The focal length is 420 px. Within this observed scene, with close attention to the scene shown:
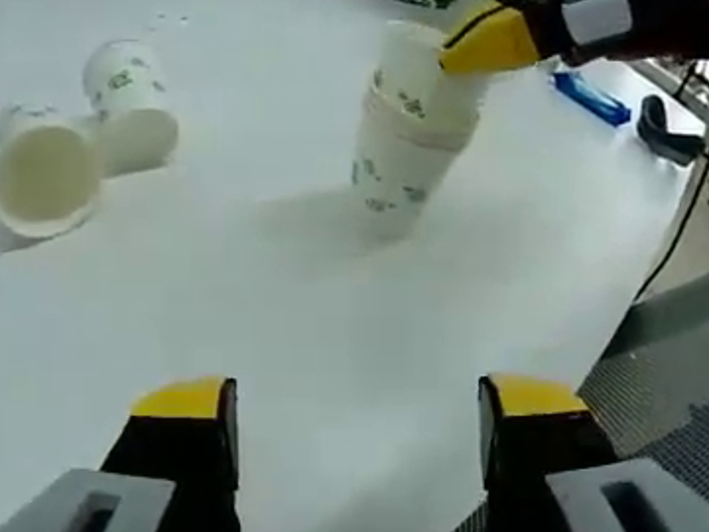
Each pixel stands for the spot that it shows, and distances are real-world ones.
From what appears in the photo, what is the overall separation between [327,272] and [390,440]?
112 millimetres

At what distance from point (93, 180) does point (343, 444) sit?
20.4cm

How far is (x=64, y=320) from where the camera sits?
0.187 metres

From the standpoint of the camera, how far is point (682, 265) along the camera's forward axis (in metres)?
1.968

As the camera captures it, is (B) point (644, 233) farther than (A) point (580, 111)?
No

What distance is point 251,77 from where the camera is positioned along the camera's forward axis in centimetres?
39.9

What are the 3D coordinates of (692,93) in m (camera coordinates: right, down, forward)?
(2.496, -1.108, 2.102)

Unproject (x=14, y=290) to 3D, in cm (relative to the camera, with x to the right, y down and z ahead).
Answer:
(-19.6, 2.6, 18.3)

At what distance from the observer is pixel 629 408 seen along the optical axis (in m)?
0.244

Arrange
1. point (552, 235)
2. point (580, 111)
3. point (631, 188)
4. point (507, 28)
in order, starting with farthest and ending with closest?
point (580, 111)
point (631, 188)
point (552, 235)
point (507, 28)

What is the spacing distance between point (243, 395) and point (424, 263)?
0.155 meters

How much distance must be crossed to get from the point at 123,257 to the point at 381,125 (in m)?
0.175

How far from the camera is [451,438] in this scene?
211 mm

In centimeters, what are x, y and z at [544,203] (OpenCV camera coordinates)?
(19.3, -5.7, 38.9)

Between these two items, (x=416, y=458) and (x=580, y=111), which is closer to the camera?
(x=416, y=458)

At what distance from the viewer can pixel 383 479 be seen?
0.618ft

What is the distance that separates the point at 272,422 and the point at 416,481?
0.254 feet

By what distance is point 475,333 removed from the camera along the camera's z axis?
262 mm

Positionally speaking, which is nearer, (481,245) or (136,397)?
(136,397)

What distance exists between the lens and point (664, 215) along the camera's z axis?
46.7 cm

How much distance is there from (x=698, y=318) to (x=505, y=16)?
0.938 ft

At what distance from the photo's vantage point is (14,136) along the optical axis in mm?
160

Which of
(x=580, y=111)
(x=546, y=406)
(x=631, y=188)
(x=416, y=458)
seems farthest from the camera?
(x=580, y=111)
